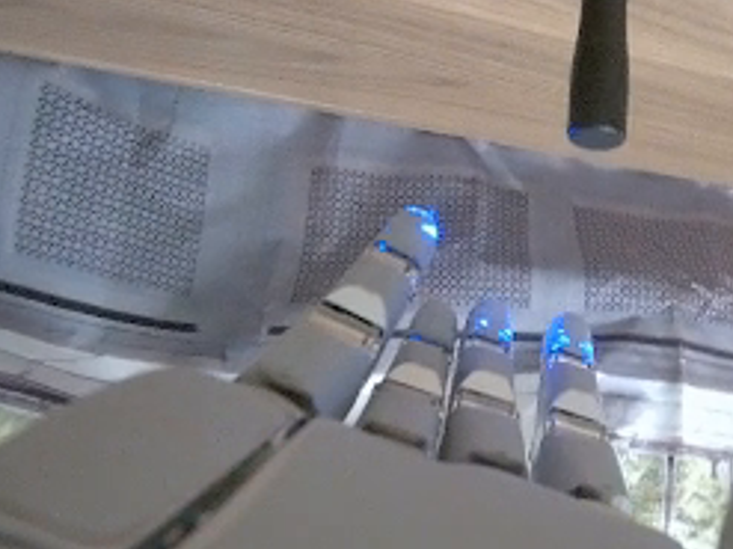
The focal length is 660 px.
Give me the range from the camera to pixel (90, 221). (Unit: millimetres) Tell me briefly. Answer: The depth of pixel (90, 221) is 522 mm.
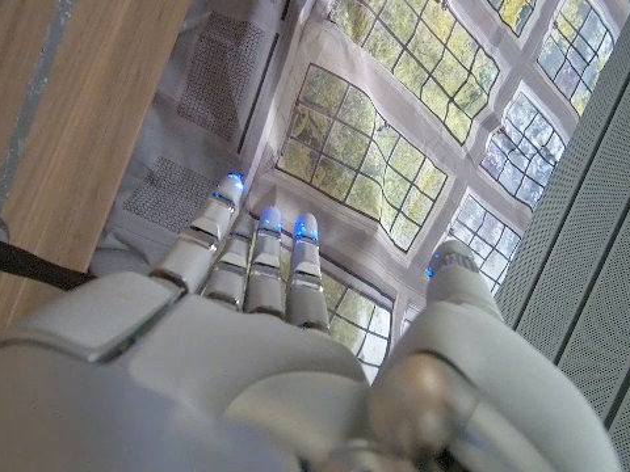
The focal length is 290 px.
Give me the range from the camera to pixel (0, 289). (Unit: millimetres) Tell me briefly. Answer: The depth of pixel (0, 289) is 270 mm.
